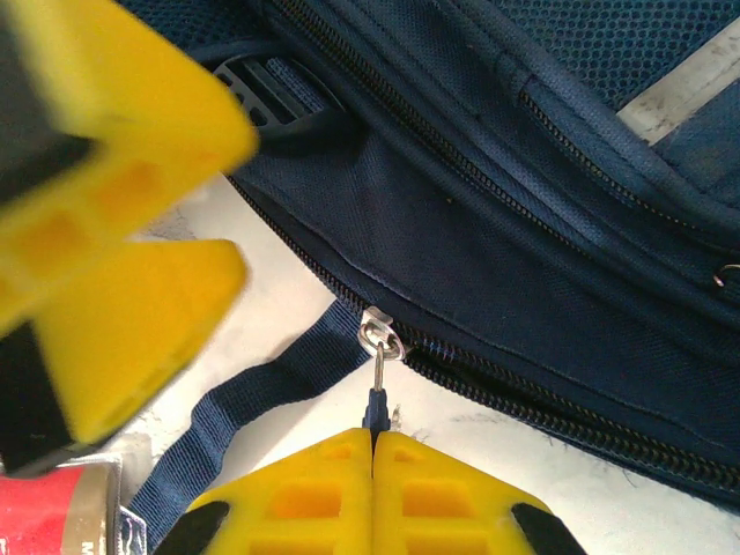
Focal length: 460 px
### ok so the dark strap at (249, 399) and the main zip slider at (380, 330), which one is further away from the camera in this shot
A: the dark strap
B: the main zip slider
A

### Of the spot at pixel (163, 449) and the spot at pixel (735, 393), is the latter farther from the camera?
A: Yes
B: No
B

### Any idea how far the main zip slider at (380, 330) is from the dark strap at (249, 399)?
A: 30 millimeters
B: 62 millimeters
B

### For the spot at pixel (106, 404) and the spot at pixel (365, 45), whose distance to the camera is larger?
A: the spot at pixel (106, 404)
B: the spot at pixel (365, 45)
B

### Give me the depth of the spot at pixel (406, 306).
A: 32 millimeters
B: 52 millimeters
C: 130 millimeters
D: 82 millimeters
C

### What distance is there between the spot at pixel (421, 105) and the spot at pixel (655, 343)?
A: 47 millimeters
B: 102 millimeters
B

